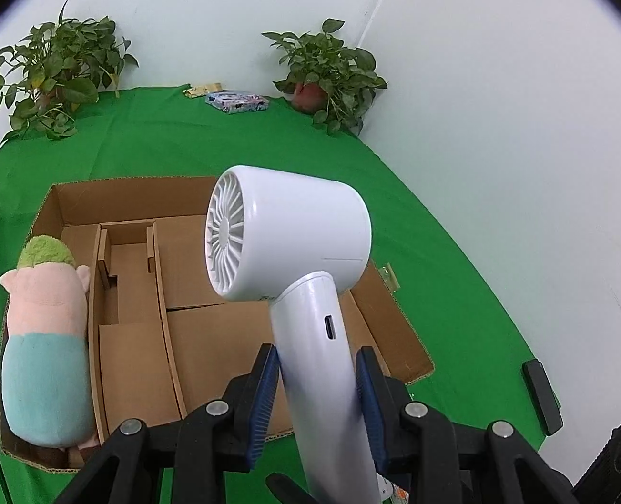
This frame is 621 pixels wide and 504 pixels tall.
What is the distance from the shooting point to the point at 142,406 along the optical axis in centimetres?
19.3

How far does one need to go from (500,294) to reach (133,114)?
1077 millimetres

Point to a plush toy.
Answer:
[45, 341]

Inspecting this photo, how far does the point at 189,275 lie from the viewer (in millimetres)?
358

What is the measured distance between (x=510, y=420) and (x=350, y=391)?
1.583ft

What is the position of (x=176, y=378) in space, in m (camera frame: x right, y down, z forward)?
(-0.113, 0.104, 0.210)

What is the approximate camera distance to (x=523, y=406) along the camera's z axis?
0.387 meters

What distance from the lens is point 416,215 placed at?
0.725 m

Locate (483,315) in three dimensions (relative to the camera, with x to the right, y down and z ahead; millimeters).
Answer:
(369, 128, 533)

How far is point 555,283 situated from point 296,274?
26.00 inches

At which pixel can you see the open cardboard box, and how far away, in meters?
(219, 365), 0.293 meters

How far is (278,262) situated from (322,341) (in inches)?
1.27

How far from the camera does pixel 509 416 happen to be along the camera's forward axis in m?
0.361

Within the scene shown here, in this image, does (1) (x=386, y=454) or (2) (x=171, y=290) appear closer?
(1) (x=386, y=454)

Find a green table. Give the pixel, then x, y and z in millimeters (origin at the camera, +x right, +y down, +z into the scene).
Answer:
(148, 136), at (-381, -278, 577)

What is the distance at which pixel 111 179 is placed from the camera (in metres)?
0.326

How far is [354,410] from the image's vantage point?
96mm

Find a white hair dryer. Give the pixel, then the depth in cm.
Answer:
(291, 241), 10.0 cm

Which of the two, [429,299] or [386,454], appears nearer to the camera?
[386,454]

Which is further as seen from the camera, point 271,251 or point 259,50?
point 259,50

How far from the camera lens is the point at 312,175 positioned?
0.676 metres
